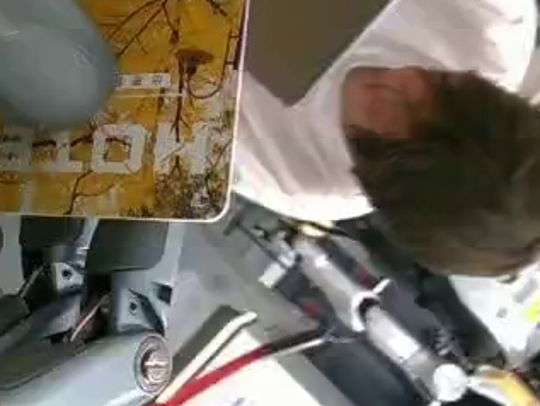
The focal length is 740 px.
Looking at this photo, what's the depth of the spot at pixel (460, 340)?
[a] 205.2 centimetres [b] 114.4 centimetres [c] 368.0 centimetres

a

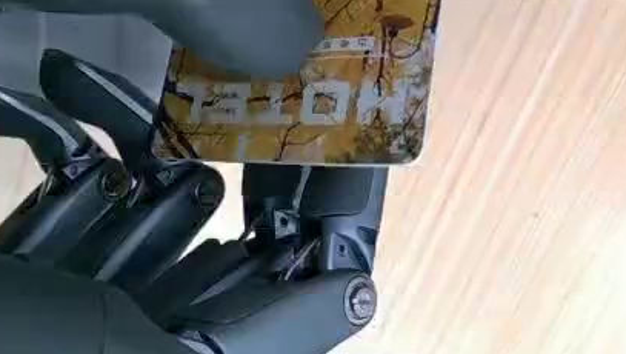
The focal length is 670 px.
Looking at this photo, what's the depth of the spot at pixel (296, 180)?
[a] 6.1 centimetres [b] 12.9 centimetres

b

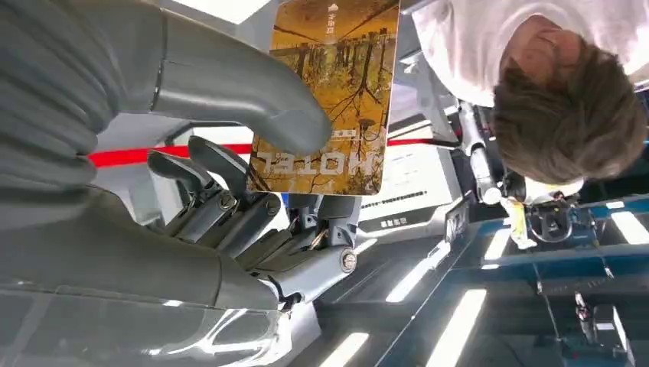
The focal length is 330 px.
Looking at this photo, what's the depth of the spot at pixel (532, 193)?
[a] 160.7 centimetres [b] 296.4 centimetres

a

